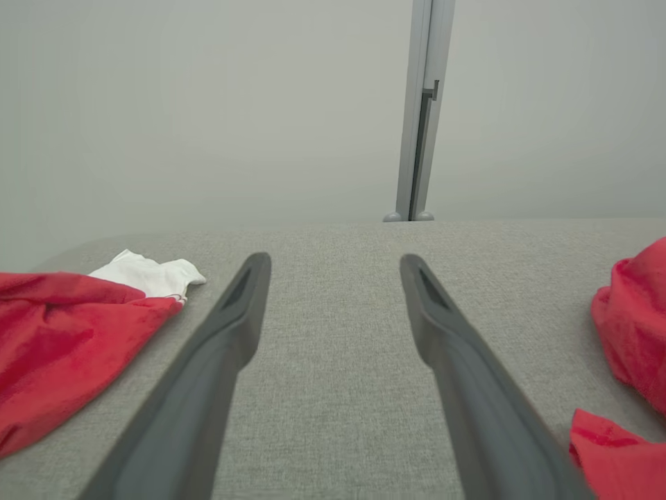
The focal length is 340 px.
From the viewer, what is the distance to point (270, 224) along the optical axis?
72.5 cm

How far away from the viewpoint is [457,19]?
0.53 m

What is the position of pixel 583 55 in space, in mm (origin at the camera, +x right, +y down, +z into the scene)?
(437, -341, 549)

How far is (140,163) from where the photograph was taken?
645 millimetres

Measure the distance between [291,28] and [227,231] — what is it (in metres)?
0.36

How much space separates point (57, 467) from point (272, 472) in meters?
0.12

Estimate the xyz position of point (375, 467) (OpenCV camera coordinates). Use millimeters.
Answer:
(23, 115, 178)

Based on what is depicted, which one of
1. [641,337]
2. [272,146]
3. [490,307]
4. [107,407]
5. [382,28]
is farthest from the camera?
[272,146]

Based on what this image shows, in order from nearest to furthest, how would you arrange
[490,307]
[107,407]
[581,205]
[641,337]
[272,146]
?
[641,337] → [107,407] → [490,307] → [272,146] → [581,205]

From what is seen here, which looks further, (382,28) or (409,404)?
(382,28)

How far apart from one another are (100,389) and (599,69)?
821 millimetres

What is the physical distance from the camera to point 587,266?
31.6cm

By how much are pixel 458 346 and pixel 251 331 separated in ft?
0.16

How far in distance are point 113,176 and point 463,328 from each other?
75.2 cm

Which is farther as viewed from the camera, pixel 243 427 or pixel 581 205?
pixel 581 205

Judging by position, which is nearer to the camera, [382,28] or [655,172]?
[382,28]

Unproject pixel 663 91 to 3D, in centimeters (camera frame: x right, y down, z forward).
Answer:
(62.1, -29.8, 57.6)

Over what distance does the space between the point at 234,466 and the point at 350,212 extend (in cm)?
56.8

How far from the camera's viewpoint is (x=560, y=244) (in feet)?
1.18

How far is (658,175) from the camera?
0.66 meters

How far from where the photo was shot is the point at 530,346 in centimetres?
23.5

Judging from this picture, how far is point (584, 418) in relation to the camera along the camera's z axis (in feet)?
0.58

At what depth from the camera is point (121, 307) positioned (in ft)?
0.81
